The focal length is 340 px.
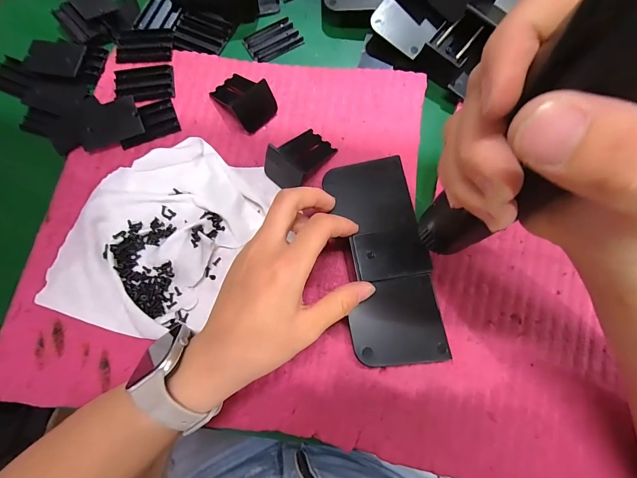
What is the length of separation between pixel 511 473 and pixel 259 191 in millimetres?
289

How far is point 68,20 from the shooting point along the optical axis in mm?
330

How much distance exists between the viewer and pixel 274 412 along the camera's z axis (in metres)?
0.25

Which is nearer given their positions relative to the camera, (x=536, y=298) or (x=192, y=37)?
(x=536, y=298)

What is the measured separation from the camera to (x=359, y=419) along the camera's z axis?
9.83 inches

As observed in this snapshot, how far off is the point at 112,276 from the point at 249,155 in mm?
150

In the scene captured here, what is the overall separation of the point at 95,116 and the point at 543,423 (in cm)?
44.9

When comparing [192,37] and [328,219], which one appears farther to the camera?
[192,37]

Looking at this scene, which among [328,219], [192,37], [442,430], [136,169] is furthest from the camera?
[192,37]

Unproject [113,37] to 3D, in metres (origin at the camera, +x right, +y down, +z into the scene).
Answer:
(-0.203, -0.199, 0.332)

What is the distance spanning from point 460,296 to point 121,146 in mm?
321

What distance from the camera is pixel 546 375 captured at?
258 millimetres

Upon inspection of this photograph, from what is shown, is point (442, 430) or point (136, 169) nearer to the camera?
point (442, 430)

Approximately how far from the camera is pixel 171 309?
0.27m

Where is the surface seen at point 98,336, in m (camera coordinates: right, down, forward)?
(-0.173, 0.076, 0.265)

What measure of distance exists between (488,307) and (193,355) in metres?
0.23

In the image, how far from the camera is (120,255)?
274 millimetres

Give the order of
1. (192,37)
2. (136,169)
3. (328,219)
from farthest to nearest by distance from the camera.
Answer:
(192,37), (136,169), (328,219)

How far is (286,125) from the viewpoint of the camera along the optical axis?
314 millimetres

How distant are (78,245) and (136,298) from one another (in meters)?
0.07

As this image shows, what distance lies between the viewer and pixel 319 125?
1.027ft

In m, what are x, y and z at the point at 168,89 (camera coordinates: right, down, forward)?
(-0.141, -0.141, 0.317)

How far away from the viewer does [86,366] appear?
0.26m
